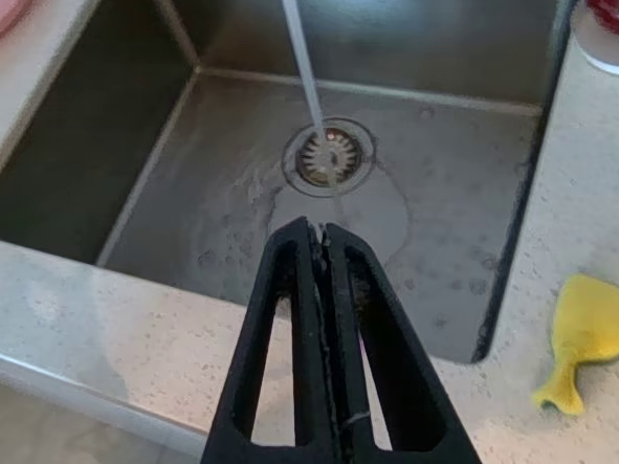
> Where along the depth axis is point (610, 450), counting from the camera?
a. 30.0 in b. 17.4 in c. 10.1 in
b.
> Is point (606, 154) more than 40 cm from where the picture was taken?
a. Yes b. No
a.
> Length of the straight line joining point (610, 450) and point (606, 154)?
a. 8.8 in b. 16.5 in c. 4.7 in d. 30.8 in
a.
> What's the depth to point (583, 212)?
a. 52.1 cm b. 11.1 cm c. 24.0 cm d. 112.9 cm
a.
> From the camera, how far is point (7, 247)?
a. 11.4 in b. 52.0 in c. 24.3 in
c.
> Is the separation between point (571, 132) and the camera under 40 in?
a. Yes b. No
a.
